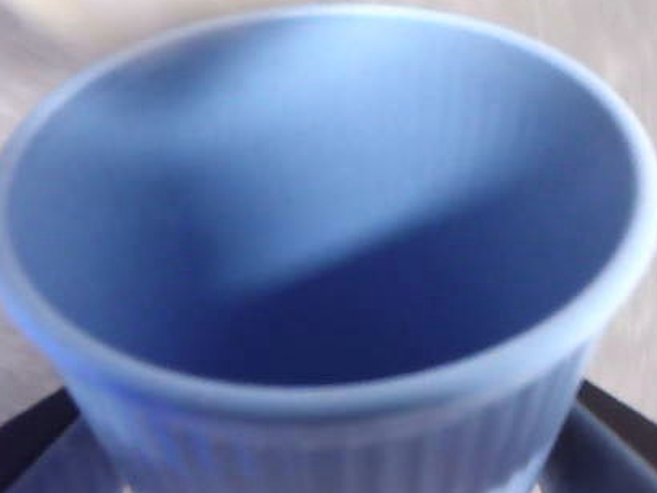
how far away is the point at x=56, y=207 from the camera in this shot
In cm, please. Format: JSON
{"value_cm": 9.7}

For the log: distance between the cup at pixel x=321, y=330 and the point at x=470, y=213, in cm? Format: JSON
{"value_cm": 4.6}

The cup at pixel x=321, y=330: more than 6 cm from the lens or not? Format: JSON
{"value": true}

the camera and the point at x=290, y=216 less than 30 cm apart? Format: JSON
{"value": true}

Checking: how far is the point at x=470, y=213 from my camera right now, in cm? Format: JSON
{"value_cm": 12.8}

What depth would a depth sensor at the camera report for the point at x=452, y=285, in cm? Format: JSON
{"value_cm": 13.8}

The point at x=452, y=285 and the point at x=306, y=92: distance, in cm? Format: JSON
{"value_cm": 4.6}

